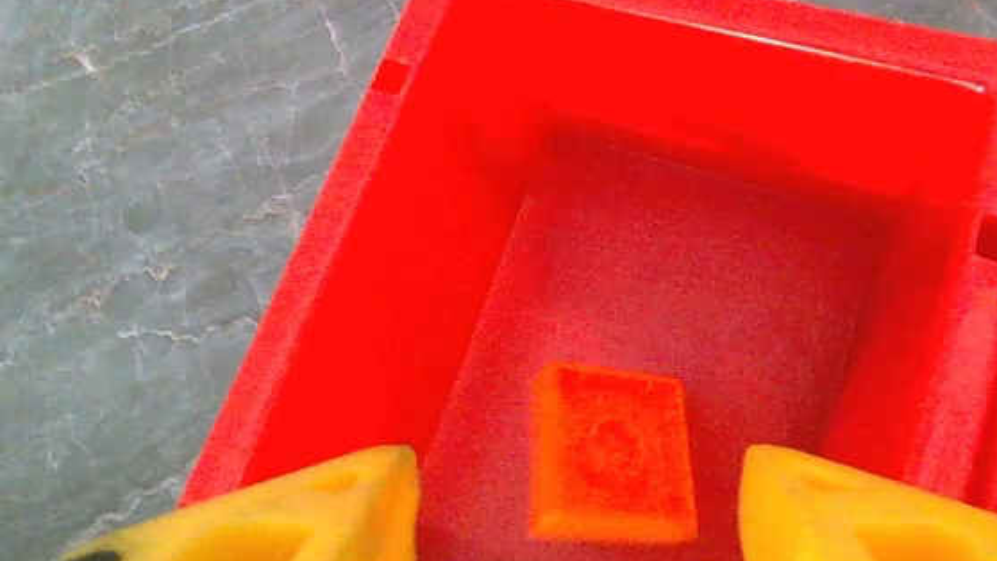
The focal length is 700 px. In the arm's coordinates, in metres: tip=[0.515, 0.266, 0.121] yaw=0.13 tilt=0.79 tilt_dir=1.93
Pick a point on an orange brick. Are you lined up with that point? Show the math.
Orange brick: at (611, 451)
Going straight down, the gripper lands at: (638, 468)
Error right in the picture ≈ -0.006 m
Error up in the picture ≈ 0.003 m
Picture right, in the arm's axes = (cos(yaw), sin(yaw)) = (cos(0.13), sin(0.13)) = (0.992, 0.130)
Picture up, in the arm's axes = (-sin(yaw), cos(yaw)) = (-0.130, 0.992)
Move = error right · picture right + error up · picture up = -0.006 · (0.992, 0.130) + 0.003 · (-0.130, 0.992) = (-0.006, 0.002) m
Target = tip + move = (0.515, 0.266) + (-0.006, 0.002) = (0.509, 0.268) m
Distance to move = √((-0.006)² + 0.002²) = 0.006 m
Lined up (within 0.02 m)? 0.006 < 0.02, so yes
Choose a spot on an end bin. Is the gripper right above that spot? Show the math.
End bin: at (715, 108)
Going straight down, the gripper lands at: (638, 468)
Error right in the picture ≈ 0.020 m
Error up in the picture ≈ 0.075 m
Picture right, in the arm's axes = (cos(yaw), sin(yaw)) = (cos(0.13), sin(0.13)) = (0.992, 0.130)
Picture up, in the arm's axes = (-sin(yaw), cos(yaw)) = (-0.130, 0.992)
Move = error right · picture right + error up · picture up = 0.020 · (0.992, 0.130) + 0.075 · (-0.130, 0.992) = (0.010, 0.077) m
Target = tip + move = (0.515, 0.266) + (0.010, 0.077) = (0.525, 0.343) m
Distance to move = √(0.010² + 0.077²) = 0.078 m
Lined up (within 0.02 m)? 0.078 ≥ 0.02, so no
